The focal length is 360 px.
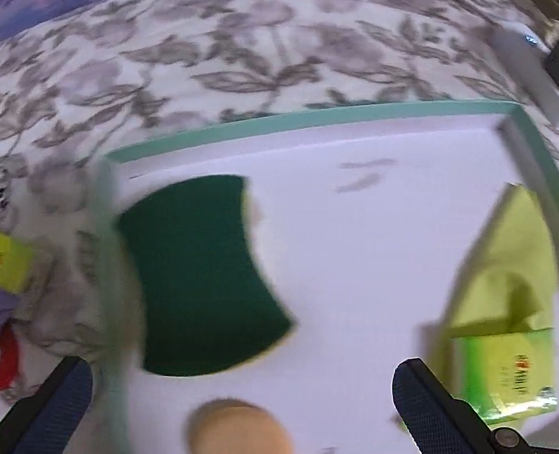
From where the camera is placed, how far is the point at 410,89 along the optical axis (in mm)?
250

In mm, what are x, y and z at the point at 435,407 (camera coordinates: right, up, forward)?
(41, -45, 78)

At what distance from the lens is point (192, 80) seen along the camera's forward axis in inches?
10.01

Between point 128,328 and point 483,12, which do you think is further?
point 483,12

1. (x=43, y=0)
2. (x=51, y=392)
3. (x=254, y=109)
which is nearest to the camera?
(x=51, y=392)

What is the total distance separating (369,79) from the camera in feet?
0.829

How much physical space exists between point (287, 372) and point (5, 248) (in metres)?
0.186

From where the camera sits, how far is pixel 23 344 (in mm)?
177

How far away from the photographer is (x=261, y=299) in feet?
0.520

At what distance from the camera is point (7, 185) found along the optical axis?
22.1 cm

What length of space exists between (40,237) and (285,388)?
0.605ft

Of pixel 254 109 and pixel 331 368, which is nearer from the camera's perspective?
pixel 331 368

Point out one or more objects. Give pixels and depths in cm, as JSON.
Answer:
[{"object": "tan round puff", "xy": [240, 450], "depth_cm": 14.6}, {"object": "green tissue pack", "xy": [506, 371], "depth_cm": 14.4}, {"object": "green sponge", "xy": [203, 274], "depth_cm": 16.3}, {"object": "lime cloth", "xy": [509, 268], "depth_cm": 17.5}]

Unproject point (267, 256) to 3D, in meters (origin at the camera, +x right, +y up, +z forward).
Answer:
(-0.006, -0.016, 0.197)

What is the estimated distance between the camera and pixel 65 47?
28.7 centimetres

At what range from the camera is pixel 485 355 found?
14.9cm

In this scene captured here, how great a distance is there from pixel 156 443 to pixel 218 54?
275 mm

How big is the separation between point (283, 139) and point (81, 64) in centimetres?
21.3
